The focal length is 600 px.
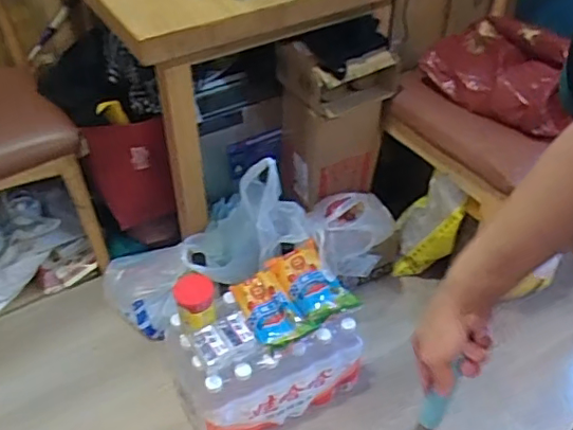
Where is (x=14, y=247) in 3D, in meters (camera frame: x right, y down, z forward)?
(-0.701, 0.083, 1.531)

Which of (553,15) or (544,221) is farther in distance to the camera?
(553,15)

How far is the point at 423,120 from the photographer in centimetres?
136.4

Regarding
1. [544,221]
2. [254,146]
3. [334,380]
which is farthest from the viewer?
[254,146]

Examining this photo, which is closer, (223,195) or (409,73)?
(409,73)

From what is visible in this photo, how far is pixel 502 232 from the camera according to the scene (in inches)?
19.71

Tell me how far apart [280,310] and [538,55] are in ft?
2.73

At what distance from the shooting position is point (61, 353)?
4.844 ft

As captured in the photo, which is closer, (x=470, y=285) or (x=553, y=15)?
(x=470, y=285)

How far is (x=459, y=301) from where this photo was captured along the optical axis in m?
0.53

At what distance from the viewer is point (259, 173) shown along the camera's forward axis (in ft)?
4.29

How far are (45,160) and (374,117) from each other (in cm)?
78.9

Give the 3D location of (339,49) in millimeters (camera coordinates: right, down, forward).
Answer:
(130, -402, 1447)

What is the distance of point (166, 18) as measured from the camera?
44.62 inches

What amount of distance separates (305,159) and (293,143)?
0.18m

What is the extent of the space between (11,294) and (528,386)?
1.36 metres

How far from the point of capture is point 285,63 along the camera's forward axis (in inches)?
58.56

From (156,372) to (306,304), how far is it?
1.450 feet

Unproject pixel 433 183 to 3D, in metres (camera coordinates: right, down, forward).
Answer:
(0.356, -0.075, 1.437)

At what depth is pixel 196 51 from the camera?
115.8 cm

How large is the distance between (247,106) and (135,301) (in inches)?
21.98

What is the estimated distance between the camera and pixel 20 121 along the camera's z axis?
154.8 cm

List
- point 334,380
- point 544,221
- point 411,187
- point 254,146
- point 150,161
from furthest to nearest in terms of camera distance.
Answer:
1. point 411,187
2. point 254,146
3. point 150,161
4. point 334,380
5. point 544,221
